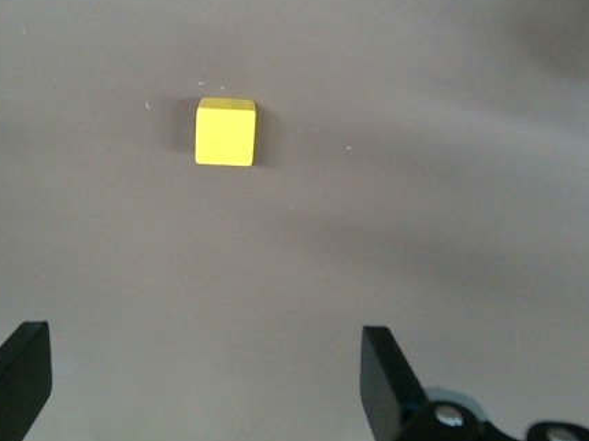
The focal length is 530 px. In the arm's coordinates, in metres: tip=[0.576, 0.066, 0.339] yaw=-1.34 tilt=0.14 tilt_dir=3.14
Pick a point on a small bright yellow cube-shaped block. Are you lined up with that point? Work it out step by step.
Small bright yellow cube-shaped block: at (225, 130)
Where the gripper would land: (240, 131)
Gap right in the image ≈ -0.013 m
Gap up in the image ≈ 0.000 m
Image right, in the arm's axes = (cos(yaw), sin(yaw)) = (cos(-1.34), sin(-1.34)) = (0.229, -0.973)
Image up, in the arm's axes = (-sin(yaw), cos(yaw)) = (0.973, 0.229)
Move = gap right · image right + gap up · image up = -0.013 · (0.229, -0.973) + 0.000 · (0.973, 0.229) = (-0.003, 0.013) m
Target = tip + move = (0.576, 0.066) + (-0.003, 0.013) = (0.573, 0.079) m
Distance to move = √((-0.003)² + 0.013²) = 0.013 m
Lined up (within 0.02 m)? 0.013 < 0.02, so yes
